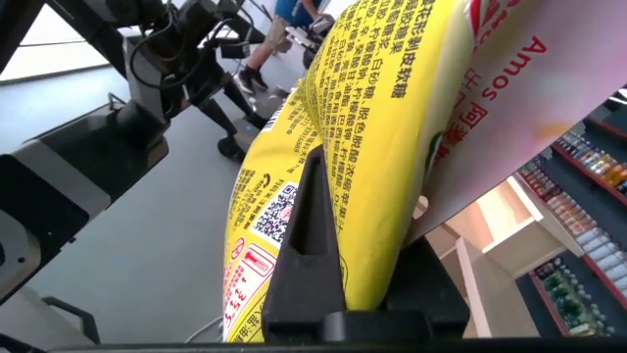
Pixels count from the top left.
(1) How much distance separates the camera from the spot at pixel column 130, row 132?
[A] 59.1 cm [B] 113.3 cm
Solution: A
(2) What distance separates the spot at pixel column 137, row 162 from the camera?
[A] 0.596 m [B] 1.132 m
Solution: A
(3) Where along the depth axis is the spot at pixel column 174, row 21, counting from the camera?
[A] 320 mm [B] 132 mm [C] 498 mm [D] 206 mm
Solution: C
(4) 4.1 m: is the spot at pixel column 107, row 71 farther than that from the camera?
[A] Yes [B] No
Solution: B
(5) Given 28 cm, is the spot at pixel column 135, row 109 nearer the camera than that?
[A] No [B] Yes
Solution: A
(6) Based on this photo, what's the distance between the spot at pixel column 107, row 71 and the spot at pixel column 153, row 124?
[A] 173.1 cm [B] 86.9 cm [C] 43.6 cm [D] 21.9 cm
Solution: A
